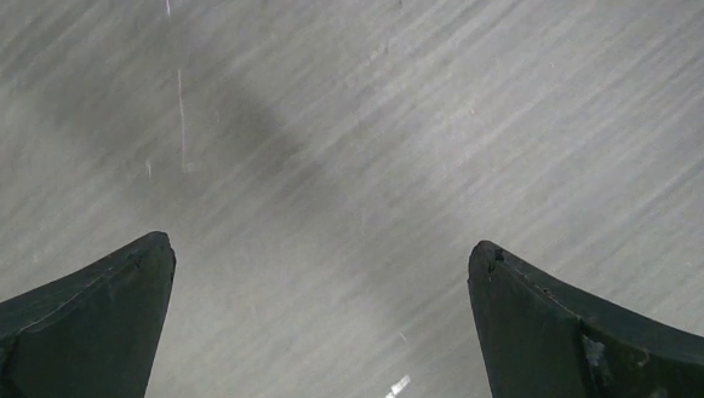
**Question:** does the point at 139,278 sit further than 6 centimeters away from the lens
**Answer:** Yes

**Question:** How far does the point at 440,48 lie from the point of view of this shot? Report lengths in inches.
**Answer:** 9.7 inches

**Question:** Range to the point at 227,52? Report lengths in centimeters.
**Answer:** 22.9 centimeters

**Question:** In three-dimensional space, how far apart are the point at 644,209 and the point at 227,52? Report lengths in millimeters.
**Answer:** 235 millimeters

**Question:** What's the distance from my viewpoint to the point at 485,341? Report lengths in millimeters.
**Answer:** 135 millimeters

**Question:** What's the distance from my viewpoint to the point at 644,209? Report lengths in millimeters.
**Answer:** 292 millimeters

